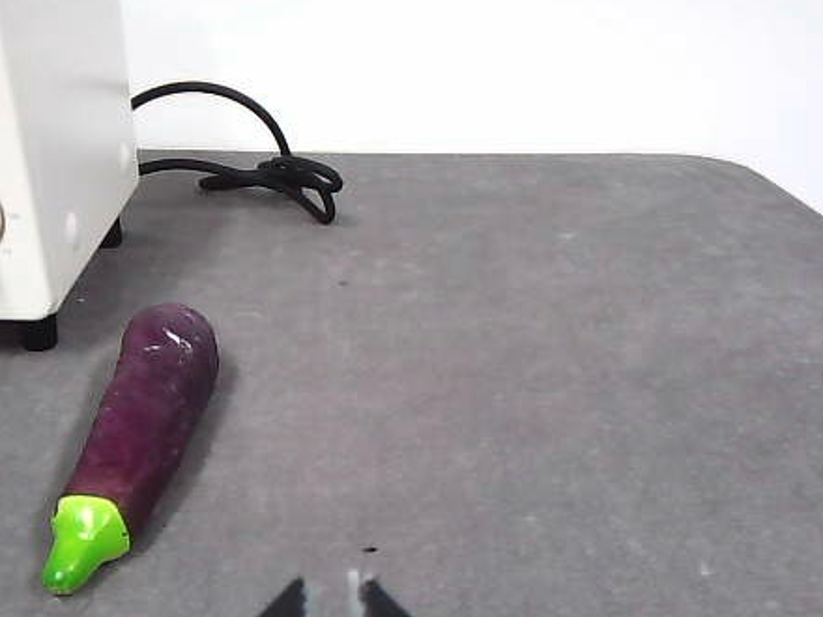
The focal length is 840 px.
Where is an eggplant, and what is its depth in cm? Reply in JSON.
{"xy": [163, 382], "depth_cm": 34.1}
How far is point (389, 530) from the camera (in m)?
0.322
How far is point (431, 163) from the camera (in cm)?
73.3
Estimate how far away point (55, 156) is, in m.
0.393
